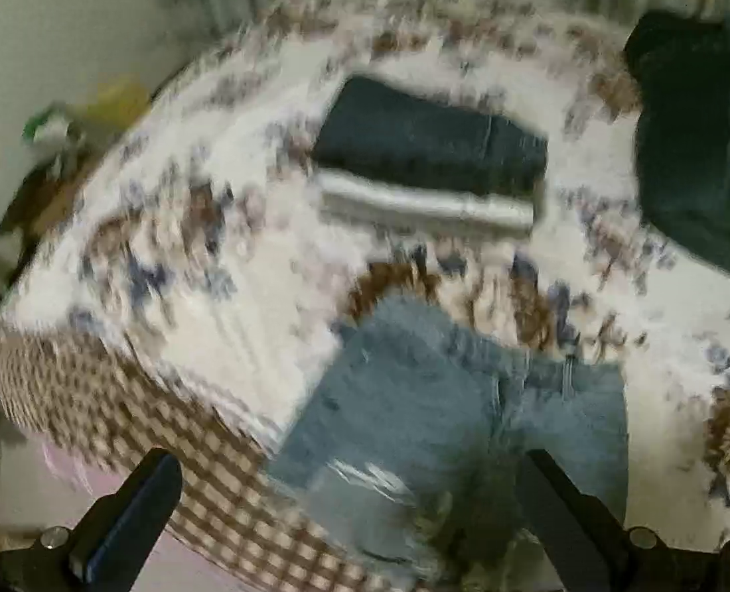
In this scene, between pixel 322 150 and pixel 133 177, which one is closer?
pixel 322 150

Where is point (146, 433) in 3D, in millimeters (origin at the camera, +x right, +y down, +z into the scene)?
(-312, 192, 496)

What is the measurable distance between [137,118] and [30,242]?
730 mm

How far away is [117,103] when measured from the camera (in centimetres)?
140.2

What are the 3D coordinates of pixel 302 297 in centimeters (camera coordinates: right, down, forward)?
(-9.1, 0.2, 58.8)

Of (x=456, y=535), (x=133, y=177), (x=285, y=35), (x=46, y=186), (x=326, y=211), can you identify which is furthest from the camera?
(x=46, y=186)

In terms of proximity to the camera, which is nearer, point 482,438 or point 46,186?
point 482,438

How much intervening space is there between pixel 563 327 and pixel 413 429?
258 mm

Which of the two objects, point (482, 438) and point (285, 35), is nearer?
point (482, 438)

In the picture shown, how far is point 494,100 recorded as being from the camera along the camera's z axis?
31.17 inches

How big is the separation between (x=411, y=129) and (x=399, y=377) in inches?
13.89

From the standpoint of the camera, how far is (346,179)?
0.583 m

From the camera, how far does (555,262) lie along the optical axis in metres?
0.584

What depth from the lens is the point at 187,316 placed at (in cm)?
59.3

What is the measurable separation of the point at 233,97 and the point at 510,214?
0.757 meters

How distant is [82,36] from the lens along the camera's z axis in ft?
4.258

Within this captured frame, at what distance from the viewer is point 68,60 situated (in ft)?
4.232

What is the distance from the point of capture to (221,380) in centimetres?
53.1

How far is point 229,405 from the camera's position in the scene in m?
0.510

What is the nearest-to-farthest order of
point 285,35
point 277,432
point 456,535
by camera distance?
1. point 456,535
2. point 277,432
3. point 285,35

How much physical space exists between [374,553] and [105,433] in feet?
1.416

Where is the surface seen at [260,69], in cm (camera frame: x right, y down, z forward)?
(-27.7, -63.2, 97.6)

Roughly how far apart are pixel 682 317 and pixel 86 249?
1.131 metres
